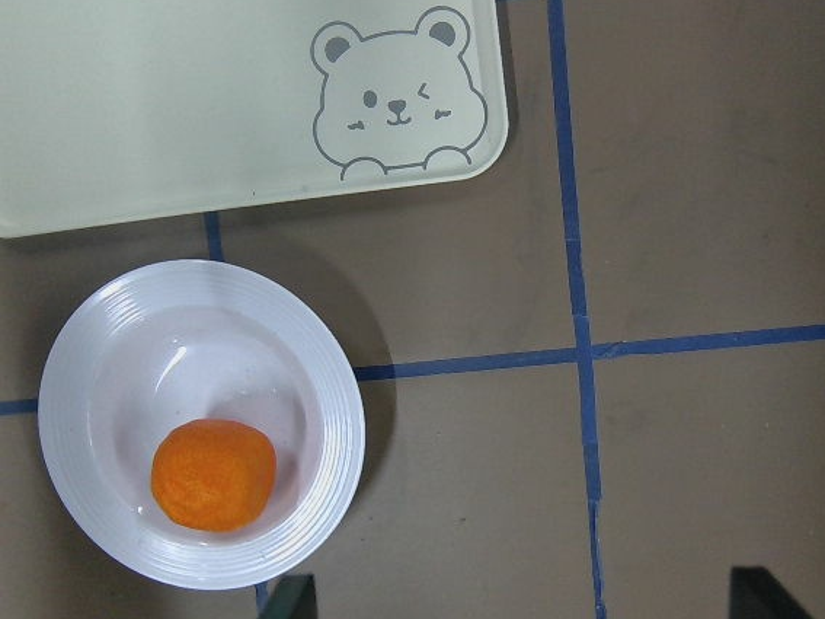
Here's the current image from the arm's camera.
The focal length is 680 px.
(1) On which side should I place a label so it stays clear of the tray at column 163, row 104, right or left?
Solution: right
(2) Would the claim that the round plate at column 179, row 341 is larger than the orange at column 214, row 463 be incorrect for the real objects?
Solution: no
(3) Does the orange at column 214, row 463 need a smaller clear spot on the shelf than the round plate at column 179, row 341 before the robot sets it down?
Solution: yes
